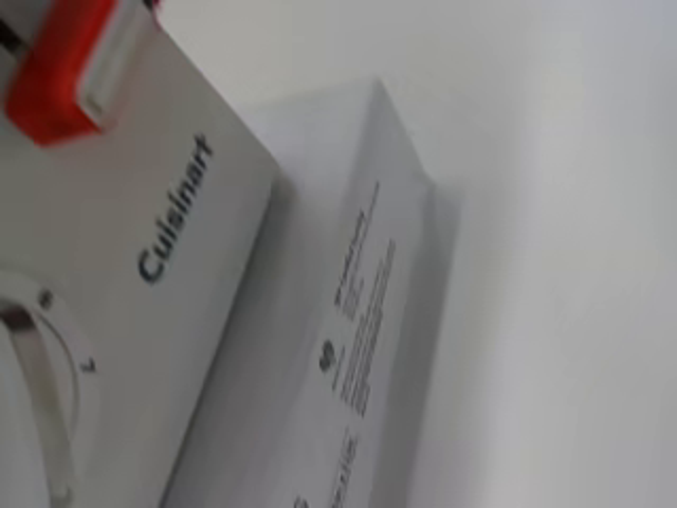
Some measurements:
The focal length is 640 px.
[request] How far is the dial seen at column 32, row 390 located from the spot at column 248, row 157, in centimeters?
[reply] 9.9 centimeters
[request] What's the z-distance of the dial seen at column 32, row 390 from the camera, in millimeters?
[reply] 122 millimeters
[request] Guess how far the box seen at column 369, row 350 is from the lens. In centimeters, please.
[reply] 20.5 centimeters
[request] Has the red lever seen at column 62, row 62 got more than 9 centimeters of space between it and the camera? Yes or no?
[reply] Yes
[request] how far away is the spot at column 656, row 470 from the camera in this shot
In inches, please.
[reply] 6.8 inches
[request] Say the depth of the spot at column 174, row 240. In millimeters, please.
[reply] 169 millimeters
